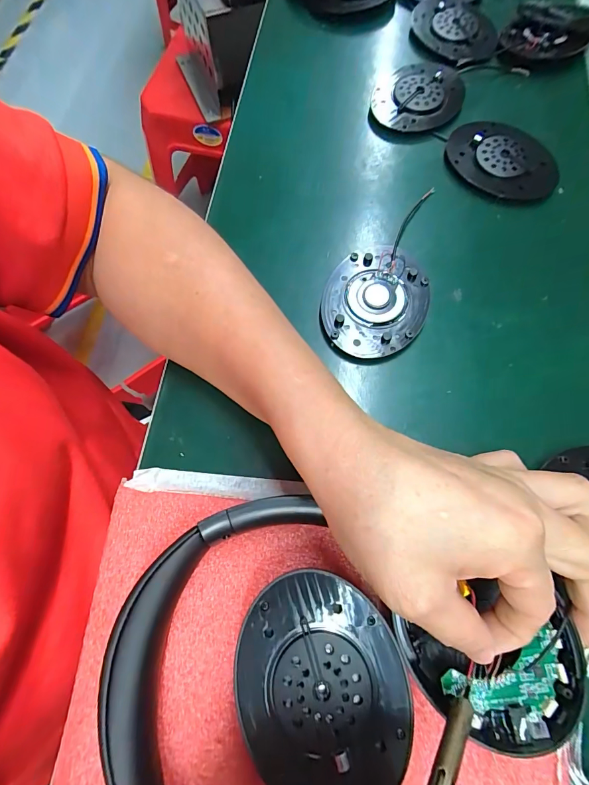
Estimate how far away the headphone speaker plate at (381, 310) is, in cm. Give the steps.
Edges: (374, 247), (374, 359)
Actual size ≈ 7.5 cm
Size in the image = 359 − 247 = 112 px
Focal length ≈ 380 px
Depth = focal length × actual size ÷ size in the image = 380 × 7.5 ÷ 112 = 25.4 cm
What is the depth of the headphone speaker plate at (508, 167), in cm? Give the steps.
Edges: (450, 134), (555, 189)
Actual size ≈ 9.1 cm
Size in the image = √((555 − 450)² + (189 − 134)²) = 119 px
Depth = focal length × actual size ÷ size in the image = 380 × 9.1 ÷ 119 = 29.1 cm
